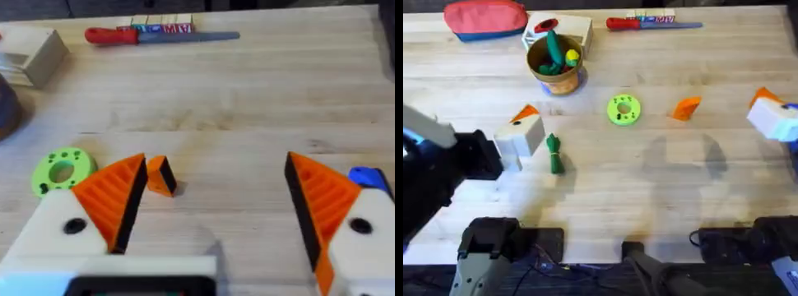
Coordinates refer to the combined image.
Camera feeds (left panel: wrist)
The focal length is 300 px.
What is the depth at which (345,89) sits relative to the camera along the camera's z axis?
1.636ft

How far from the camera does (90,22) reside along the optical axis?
0.67 meters

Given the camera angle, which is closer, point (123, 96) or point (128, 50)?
point (123, 96)

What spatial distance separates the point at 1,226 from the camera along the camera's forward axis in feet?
1.43

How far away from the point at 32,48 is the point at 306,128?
0.50 m

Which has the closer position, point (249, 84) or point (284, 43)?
point (249, 84)

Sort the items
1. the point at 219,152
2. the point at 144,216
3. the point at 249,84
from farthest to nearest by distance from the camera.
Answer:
1. the point at 249,84
2. the point at 219,152
3. the point at 144,216

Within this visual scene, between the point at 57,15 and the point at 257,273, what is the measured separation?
2.58m

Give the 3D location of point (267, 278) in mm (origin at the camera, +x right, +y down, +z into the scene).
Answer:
(84, 158, 364)

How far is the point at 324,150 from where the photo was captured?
1.455 ft

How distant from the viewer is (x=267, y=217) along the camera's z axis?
40.1cm

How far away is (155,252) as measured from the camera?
1.296 ft

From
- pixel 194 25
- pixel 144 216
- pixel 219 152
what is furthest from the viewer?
pixel 194 25

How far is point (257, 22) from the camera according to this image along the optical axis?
61.4 centimetres

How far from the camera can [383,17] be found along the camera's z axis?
1.834 ft

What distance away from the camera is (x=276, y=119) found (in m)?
0.48

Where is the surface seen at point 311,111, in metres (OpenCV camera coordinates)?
(0.186, -0.060, 0.482)

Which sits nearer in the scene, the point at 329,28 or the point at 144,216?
the point at 144,216

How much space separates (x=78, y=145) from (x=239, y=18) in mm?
411

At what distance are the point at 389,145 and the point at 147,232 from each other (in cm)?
37.3

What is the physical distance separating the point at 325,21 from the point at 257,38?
145 millimetres

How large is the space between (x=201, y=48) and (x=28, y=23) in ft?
1.35

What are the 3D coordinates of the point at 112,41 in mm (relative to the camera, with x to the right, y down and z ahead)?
(-170, -213, 606)
